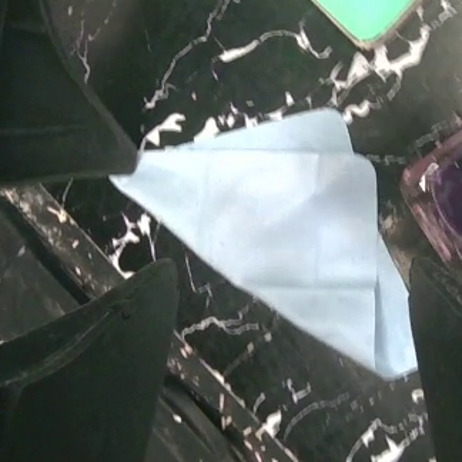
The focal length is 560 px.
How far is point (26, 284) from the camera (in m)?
0.311
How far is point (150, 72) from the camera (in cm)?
26.3
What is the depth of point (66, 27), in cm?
27.4
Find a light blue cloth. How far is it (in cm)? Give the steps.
Location: (273, 200)
Edges: (249, 291), (361, 158)
Size in pixels = √((361 - 249)² + (291 - 158)²) = 174 px
Real size ≈ 8.0 cm
Distance = focal length · real size / size in pixels = 560 · 8.0 / 174 = 25.7 cm
